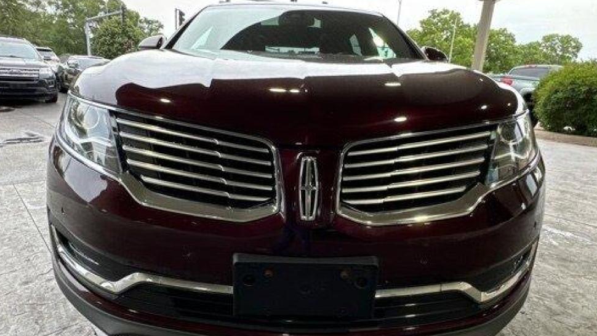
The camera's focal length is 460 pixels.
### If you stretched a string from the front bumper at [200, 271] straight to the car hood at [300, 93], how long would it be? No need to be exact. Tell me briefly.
Close to 0.7 meters.

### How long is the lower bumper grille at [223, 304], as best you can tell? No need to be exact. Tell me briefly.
About 1.6 meters, I think.

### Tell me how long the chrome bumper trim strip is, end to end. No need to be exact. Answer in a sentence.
It measures roughly 1.6 meters.

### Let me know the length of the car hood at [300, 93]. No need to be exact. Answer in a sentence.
I'd say 1.7 meters.

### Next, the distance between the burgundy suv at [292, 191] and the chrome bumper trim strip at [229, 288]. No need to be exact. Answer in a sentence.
The distance is about 0.4 meters.

